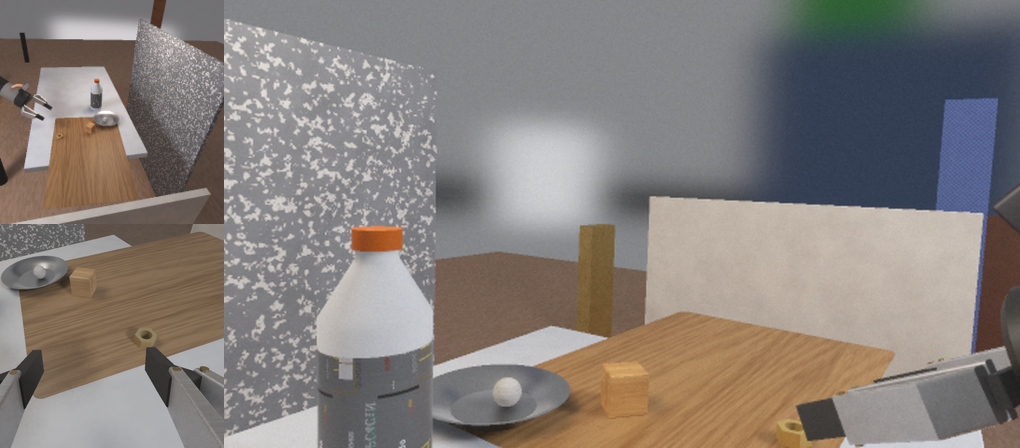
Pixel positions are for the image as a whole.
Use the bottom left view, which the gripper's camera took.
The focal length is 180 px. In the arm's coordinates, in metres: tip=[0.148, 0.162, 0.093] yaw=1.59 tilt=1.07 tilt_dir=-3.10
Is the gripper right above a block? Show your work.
Block: pixel (83, 282)
Where the gripper would land if lowered vertically: (96, 400)
Error right in the picture ≈ -0.016 m
Error up in the picture ≈ 0.194 m
Picture right, in the arm's axes = (cos(yaw), sin(yaw)) = (cos(1.59), sin(1.59)) = (-0.019, 1.000)
Picture up, in the arm's axes = (-sin(yaw), cos(yaw)) = (-1.000, -0.019)
Move = error right · picture right + error up · picture up = -0.016 · (-0.019, 1.000) + 0.194 · (-1.000, -0.019) = (-0.194, -0.020) m
Target = tip + move = (0.148, 0.162) + (-0.194, -0.020) = (-0.046, 0.142) m
Length of the move = √((-0.194)² + (-0.020)²) = 0.195 m
Lined up (within 0.02 m)? 0.195 ≥ 0.02, so no
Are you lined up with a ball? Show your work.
Ball: pixel (39, 272)
Where the gripper would land if lowered vertically: (96, 400)
Error right in the picture ≈ -0.107 m
Error up in the picture ≈ 0.259 m
Picture right, in the arm's axes = (cos(yaw), sin(yaw)) = (cos(1.59), sin(1.59)) = (-0.019, 1.000)
Picture up, in the arm's axes = (-sin(yaw), cos(yaw)) = (-1.000, -0.019)
Move = error right · picture right + error up · picture up = -0.107 · (-0.019, 1.000) + 0.259 · (-1.000, -0.019) = (-0.257, -0.112) m
Target = tip + move = (0.148, 0.162) + (-0.257, -0.112) = (-0.109, 0.050) m
Length of the move = √((-0.257)² + (-0.112)²) = 0.280 m
Lined up (within 0.02 m)? 0.280 ≥ 0.02, so no
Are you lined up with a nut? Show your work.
Nut: pixel (145, 334)
Where the gripper would land if lowered vertically: (96, 400)
Error right in the picture ≈ 0.073 m
Error up in the picture ≈ 0.092 m
Picture right, in the arm's axes = (cos(yaw), sin(yaw)) = (cos(1.59), sin(1.59)) = (-0.019, 1.000)
Picture up, in the arm's axes = (-sin(yaw), cos(yaw)) = (-1.000, -0.019)
Move = error right · picture right + error up · picture up = 0.073 · (-0.019, 1.000) + 0.092 · (-1.000, -0.019) = (-0.093, 0.071) m
Target = tip + move = (0.148, 0.162) + (-0.093, 0.071) = (0.055, 0.233) m
Length of the move = √((-0.093)² + 0.071²) = 0.117 m
Lined up (within 0.02 m)? 0.117 ≥ 0.02, so no
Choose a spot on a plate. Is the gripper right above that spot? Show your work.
Plate: pixel (25, 275)
Where the gripper would land if lowered vertically: (96, 400)
Error right in the picture ≈ -0.149 m
Error up in the picture ≈ 0.285 m
Picture right, in the arm's axes = (cos(yaw), sin(yaw)) = (cos(1.59), sin(1.59)) = (-0.019, 1.000)
Picture up, in the arm's axes = (-sin(yaw), cos(yaw)) = (-1.000, -0.019)
Move = error right · picture right + error up · picture up = -0.149 · (-0.019, 1.000) + 0.285 · (-1.000, -0.019) = (-0.282, -0.154) m
Target = tip + move = (0.148, 0.162) + (-0.282, -0.154) = (-0.134, 0.008) m
Length of the move = √((-0.282)² + (-0.154)²) = 0.321 m
Lined up (within 0.02 m)? 0.321 ≥ 0.02, so no
